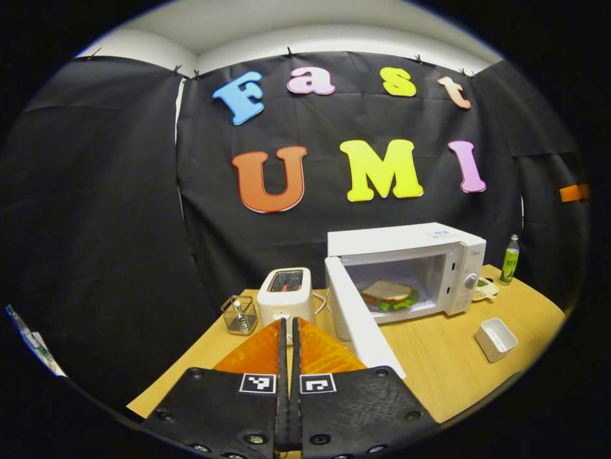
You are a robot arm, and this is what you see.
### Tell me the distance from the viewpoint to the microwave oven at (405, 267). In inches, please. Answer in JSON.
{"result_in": 23.9}

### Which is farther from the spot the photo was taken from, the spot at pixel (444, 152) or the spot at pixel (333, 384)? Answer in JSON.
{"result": "spot at pixel (444, 152)"}

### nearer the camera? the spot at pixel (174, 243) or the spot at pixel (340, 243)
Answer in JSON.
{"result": "spot at pixel (340, 243)"}

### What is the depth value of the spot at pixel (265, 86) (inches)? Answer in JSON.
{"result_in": 28.1}

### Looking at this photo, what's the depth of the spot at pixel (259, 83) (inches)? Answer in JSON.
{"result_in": 27.9}

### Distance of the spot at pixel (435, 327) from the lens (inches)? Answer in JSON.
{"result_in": 16.0}

